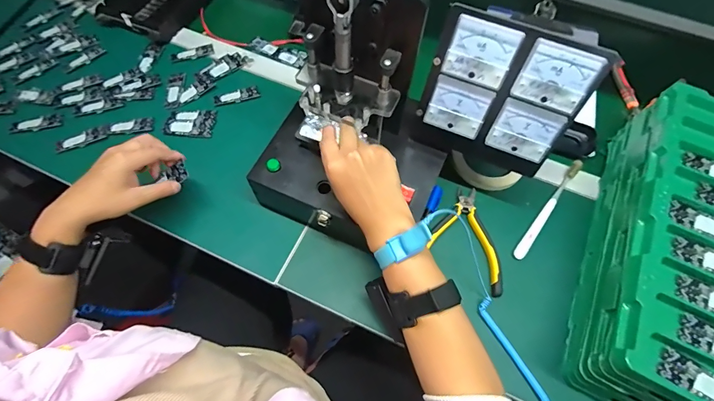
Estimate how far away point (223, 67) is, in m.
0.60
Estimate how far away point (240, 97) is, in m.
0.57
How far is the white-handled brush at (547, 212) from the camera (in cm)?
50.0
